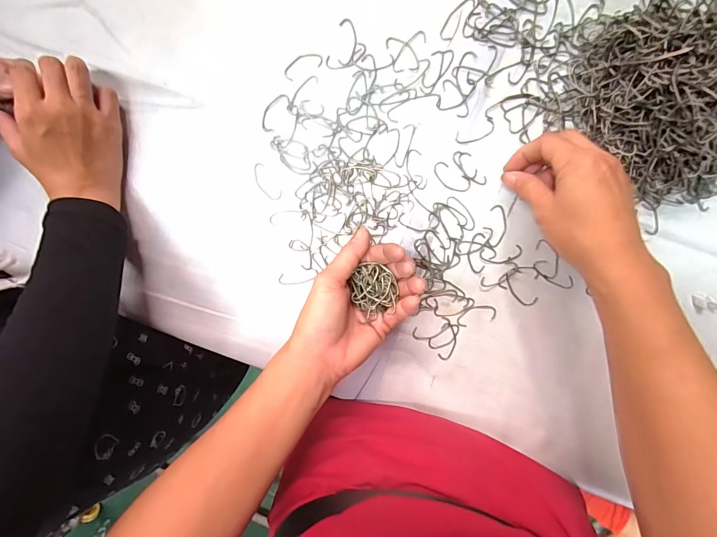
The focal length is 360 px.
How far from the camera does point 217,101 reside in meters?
0.339

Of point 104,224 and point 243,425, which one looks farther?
point 104,224

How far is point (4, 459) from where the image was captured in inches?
7.81

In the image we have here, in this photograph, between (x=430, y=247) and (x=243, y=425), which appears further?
(x=430, y=247)

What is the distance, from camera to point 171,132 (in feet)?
1.129

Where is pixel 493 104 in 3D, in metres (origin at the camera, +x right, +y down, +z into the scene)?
(0.120, -0.147, 0.319)

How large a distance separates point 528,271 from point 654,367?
0.130 metres

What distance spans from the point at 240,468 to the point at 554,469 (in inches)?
11.80

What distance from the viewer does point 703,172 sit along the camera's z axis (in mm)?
280

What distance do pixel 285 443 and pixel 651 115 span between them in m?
0.377

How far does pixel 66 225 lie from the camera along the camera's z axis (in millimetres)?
300

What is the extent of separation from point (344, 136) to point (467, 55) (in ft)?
0.422

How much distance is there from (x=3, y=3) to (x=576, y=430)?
699mm

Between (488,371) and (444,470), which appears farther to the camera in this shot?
(488,371)

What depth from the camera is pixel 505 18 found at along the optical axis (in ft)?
1.007

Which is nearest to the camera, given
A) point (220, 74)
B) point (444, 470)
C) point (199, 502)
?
point (199, 502)

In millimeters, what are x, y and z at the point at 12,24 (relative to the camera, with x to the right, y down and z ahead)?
(-342, -241, 352)

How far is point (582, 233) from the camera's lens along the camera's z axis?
0.780ft

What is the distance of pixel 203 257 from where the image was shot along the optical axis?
363 millimetres

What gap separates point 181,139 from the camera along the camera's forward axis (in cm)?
34.3

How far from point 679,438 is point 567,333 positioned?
13.2 cm

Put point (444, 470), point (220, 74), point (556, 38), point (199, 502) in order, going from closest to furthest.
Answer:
point (199, 502) → point (444, 470) → point (556, 38) → point (220, 74)

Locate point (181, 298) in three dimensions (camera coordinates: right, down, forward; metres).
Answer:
(-0.183, 0.031, 0.367)
